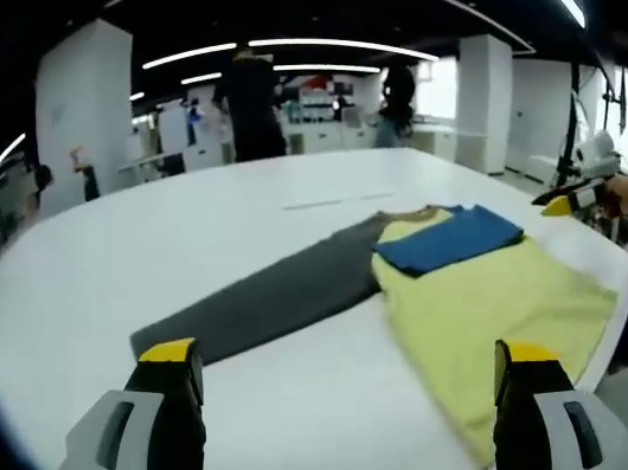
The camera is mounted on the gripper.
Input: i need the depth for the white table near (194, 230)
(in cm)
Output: about 48.1 centimetres
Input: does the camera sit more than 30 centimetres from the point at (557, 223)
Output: yes
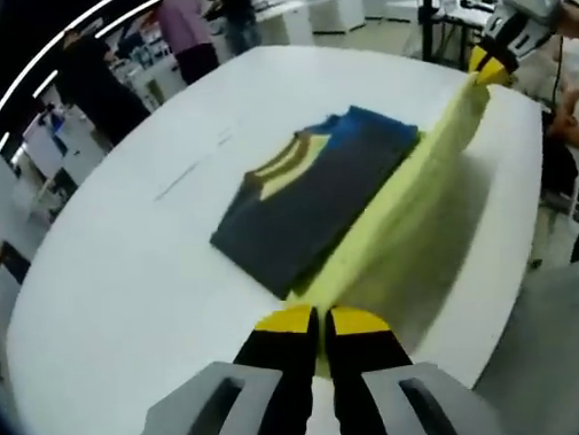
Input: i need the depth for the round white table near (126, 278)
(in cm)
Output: about 36.2 centimetres
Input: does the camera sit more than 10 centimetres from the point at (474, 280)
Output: yes
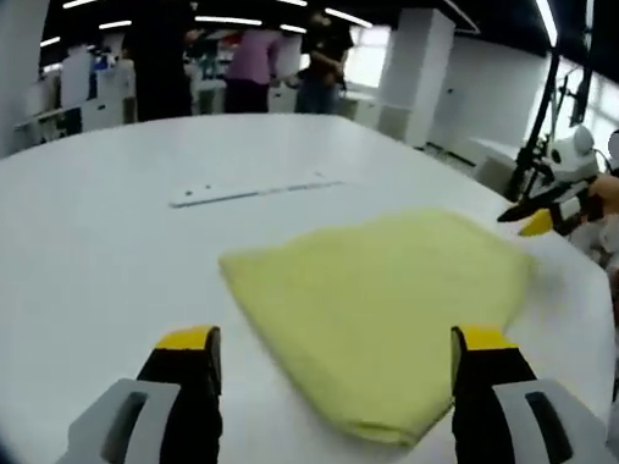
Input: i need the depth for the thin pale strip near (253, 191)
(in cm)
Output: about 37.9 centimetres
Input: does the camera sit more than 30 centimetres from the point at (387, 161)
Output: yes
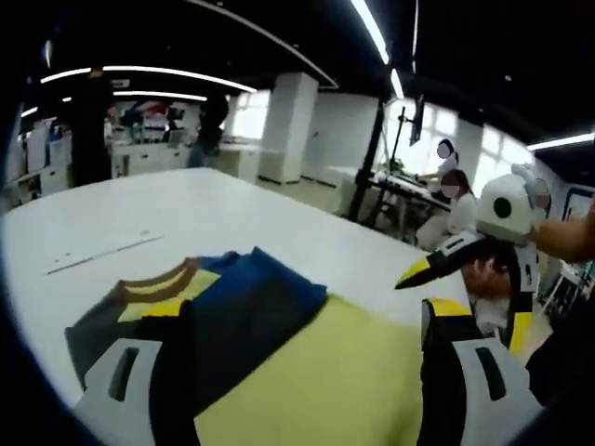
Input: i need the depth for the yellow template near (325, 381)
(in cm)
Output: about 14.2 centimetres
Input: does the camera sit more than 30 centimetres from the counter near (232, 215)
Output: yes
